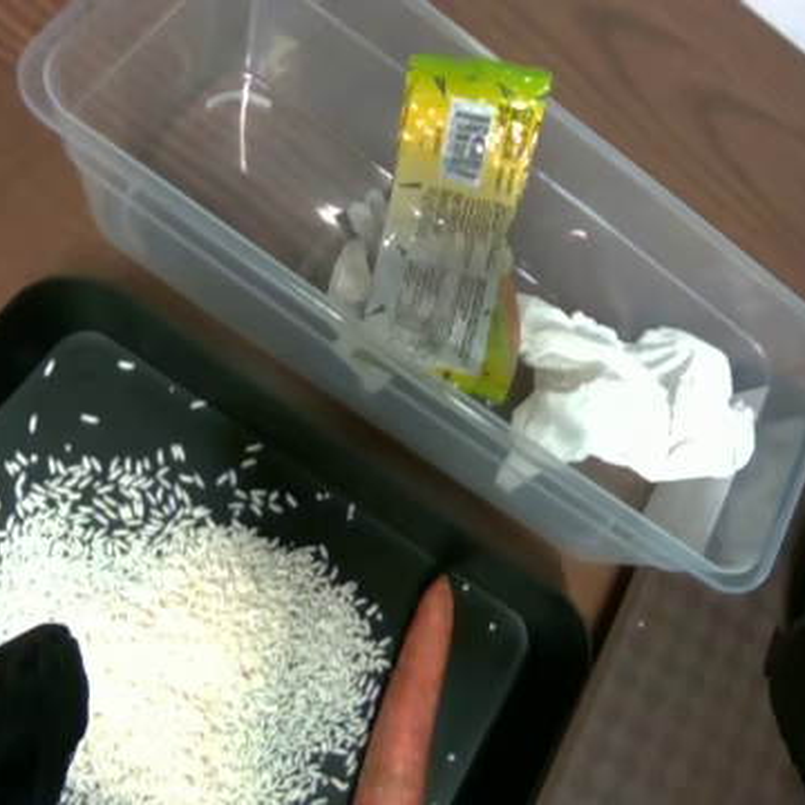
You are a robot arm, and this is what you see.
Trimming the image from the bottom edge upward, which of the white tissue located at (629, 403) or the orange carrot located at (396, 768) stays visible longer?

The white tissue.

If y grows downward from the top of the photo, does the white tissue located at (629, 403) have a smaller y than the orange carrot located at (396, 768)?

Yes.

If the image is cropped to the columns between its left edge and the white tissue located at (629, 403)'s center, is the orange carrot located at (396, 768)'s center inside the crop?

Yes.

Which side edge of the image is the white tissue located at (629, 403) not nearer to than the orange carrot located at (396, 768), left or right?

Left.

